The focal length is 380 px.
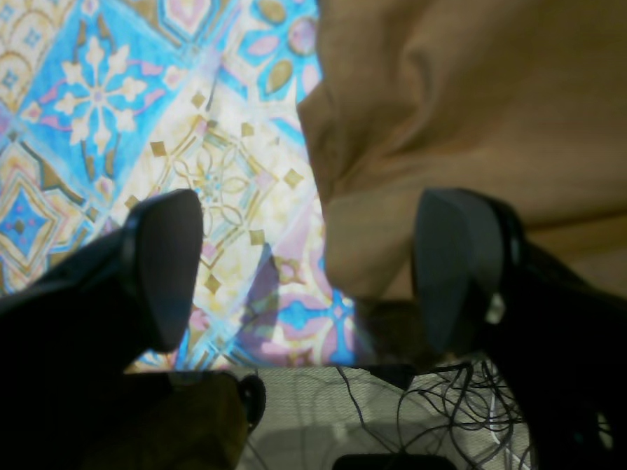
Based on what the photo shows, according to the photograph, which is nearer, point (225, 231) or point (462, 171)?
point (462, 171)

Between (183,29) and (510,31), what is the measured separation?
0.535 ft

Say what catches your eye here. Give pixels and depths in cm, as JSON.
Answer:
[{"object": "t-shirt", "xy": [497, 108], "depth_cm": 14.2}]

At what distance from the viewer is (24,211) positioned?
0.785 feet

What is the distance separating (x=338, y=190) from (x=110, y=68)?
15.6 centimetres

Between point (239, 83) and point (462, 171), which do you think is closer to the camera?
point (462, 171)

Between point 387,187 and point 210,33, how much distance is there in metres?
0.132

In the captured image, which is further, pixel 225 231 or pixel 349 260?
pixel 225 231

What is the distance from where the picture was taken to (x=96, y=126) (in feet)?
0.736

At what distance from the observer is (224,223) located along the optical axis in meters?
0.201

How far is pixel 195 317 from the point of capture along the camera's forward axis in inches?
8.07

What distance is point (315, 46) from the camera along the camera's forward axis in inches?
7.23

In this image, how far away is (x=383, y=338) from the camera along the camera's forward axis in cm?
17.9

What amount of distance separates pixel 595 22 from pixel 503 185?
0.071 metres

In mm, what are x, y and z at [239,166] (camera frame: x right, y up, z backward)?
(-38, 35, -199)

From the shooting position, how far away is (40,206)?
0.773 feet

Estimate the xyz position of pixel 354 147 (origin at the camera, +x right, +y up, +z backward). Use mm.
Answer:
(17, 37, -161)

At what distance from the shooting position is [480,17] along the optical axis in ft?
0.477
